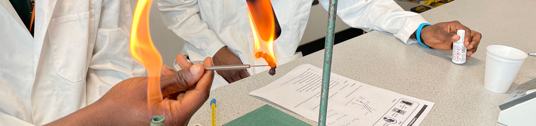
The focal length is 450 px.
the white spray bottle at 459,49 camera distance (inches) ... 37.1
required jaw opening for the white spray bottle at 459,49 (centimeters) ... 3.0
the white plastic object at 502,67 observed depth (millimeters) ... 811
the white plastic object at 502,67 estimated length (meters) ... 0.088
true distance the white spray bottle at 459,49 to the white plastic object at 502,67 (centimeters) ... 13.9
